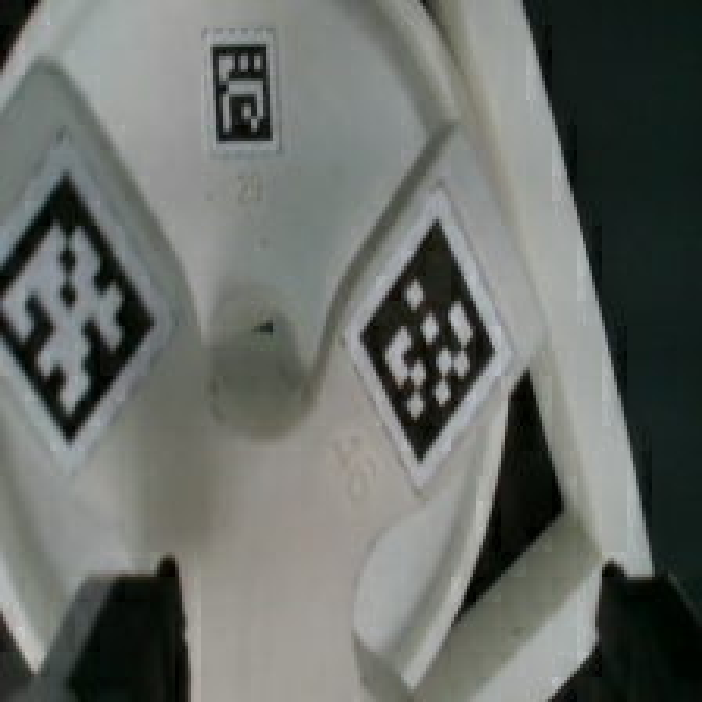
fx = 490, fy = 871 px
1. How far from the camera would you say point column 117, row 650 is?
6.6 cm
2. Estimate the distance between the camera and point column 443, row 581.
21.9 cm
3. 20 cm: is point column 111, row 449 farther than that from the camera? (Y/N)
N
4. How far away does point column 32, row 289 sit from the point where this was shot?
8.0 cm
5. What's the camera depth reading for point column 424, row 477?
9.7 cm
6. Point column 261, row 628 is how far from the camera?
9.5 cm
